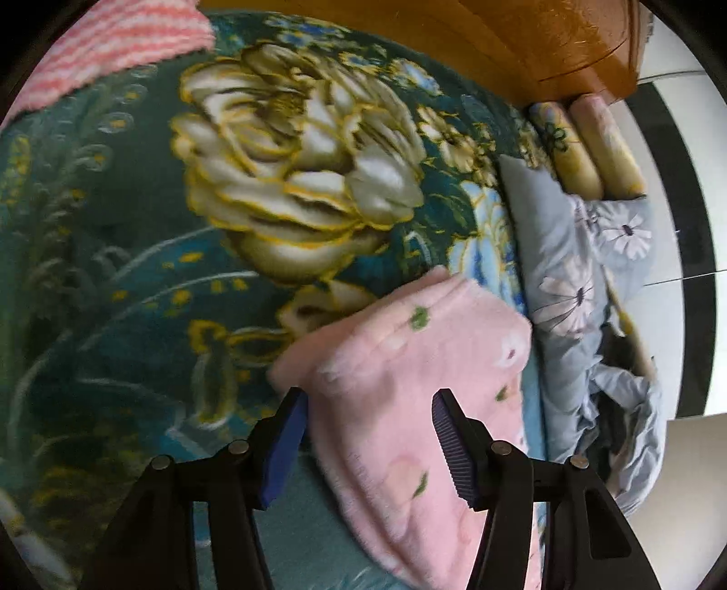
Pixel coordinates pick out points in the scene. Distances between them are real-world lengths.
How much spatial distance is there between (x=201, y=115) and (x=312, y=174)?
0.273 feet

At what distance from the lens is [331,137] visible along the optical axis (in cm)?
16.6

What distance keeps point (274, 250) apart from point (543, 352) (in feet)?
1.170

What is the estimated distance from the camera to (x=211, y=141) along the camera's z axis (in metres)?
0.114

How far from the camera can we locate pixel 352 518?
13.6cm

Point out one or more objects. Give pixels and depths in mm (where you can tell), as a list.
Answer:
- folded pink fleece garment [409, 377]
- pink striped cloth [105, 50]
- wooden headboard [523, 50]
- green floral blanket [136, 282]: 92 mm

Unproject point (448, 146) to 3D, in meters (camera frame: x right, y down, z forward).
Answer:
(0.090, -0.187, 0.258)

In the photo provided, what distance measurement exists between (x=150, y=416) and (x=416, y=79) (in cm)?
40.9

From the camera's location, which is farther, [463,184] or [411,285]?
[463,184]

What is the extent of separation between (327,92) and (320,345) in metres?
0.195

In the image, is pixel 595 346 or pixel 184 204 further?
pixel 595 346

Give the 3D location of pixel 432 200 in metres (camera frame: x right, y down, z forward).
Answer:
(0.058, -0.102, 0.227)

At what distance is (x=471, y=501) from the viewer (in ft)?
0.209

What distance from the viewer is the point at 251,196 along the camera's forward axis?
0.130 meters

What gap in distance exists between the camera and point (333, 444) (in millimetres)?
129

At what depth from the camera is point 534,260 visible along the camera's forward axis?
0.304 metres

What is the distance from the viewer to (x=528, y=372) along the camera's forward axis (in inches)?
12.22

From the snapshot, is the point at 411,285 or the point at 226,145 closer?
the point at 226,145
